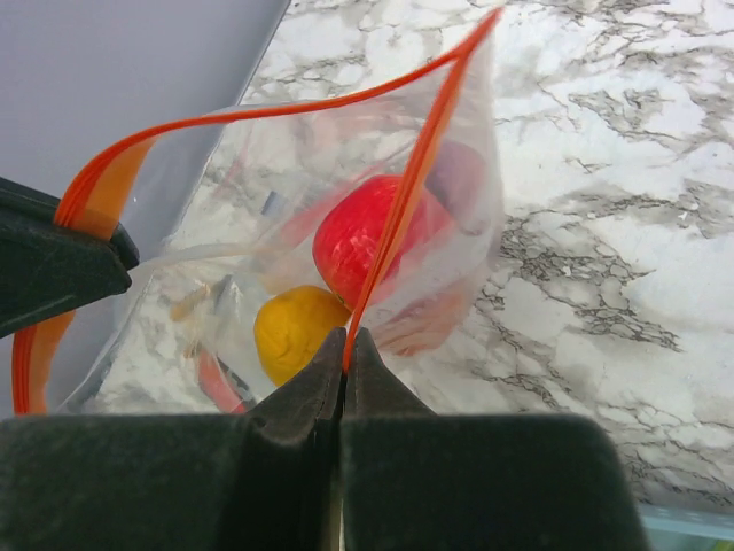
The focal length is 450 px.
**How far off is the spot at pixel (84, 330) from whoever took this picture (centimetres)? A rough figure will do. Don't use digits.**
sixty-one centimetres

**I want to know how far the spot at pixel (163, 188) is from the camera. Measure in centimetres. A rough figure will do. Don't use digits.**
sixty-one centimetres

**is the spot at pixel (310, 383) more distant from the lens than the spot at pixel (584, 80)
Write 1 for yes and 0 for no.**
0

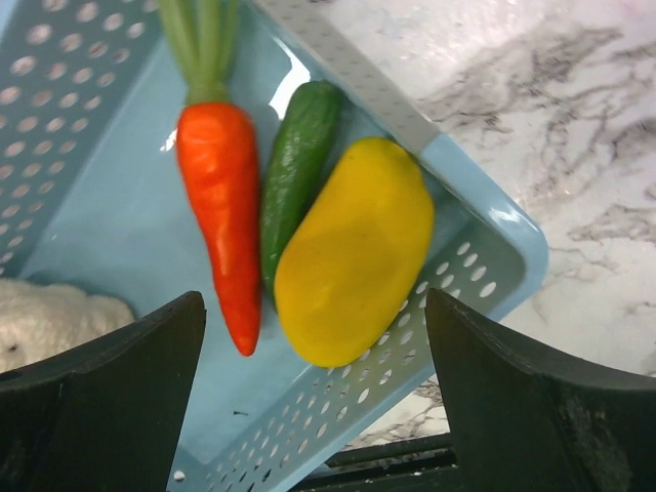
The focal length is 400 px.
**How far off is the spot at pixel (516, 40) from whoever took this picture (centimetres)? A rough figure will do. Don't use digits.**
nineteen centimetres

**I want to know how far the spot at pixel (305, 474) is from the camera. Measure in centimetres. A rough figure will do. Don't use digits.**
nineteen centimetres

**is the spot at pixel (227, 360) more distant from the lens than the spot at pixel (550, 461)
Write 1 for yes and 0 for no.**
1

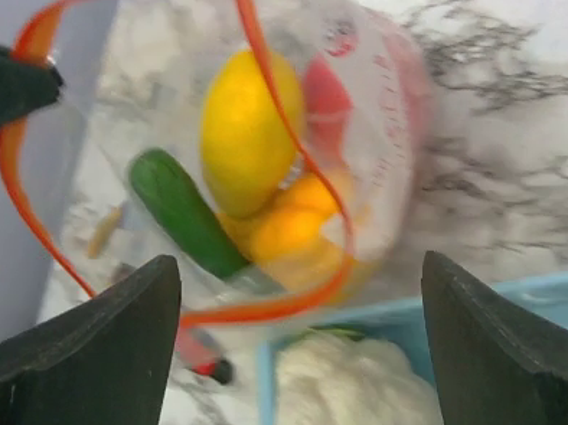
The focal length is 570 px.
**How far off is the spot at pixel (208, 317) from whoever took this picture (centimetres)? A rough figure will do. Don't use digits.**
twenty-four centimetres

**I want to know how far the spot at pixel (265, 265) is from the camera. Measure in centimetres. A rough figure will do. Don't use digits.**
twenty-nine centimetres

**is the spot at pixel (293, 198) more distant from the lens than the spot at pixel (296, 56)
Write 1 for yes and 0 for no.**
1

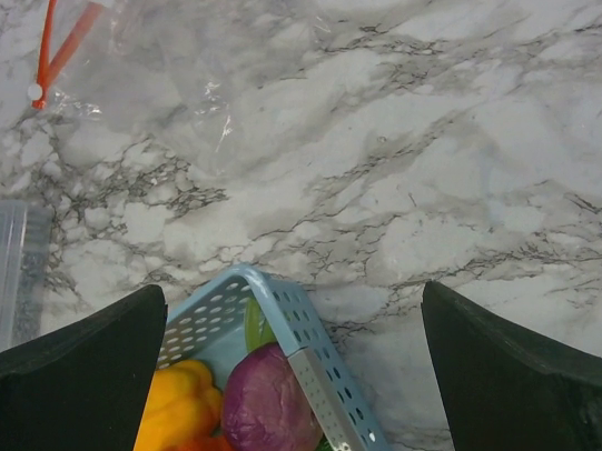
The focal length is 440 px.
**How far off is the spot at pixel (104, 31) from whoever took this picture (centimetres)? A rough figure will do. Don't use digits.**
forty-nine centimetres

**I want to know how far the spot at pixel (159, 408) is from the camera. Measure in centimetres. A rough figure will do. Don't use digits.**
thirty-one centimetres

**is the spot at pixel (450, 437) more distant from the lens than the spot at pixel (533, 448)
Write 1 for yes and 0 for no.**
1

